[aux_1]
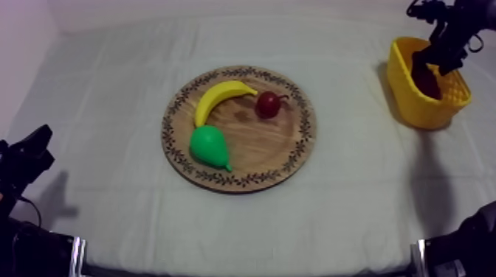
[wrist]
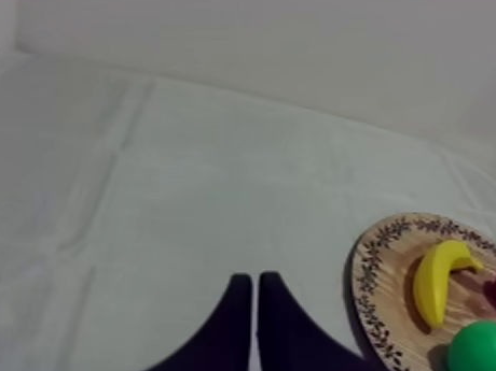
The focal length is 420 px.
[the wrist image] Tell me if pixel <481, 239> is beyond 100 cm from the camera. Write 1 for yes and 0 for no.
0
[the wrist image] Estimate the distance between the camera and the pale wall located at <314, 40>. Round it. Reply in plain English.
From the look of it, the pale wall located at <314, 40> is 64 cm from the camera.
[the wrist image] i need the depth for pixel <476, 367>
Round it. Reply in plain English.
The distance from the camera to pixel <476, 367> comes out to 29 cm.
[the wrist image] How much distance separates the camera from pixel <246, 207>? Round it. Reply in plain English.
Pixel <246, 207> is at a depth of 45 cm.
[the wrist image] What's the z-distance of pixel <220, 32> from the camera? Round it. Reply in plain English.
The estimated depth of pixel <220, 32> from the camera is 63 cm.
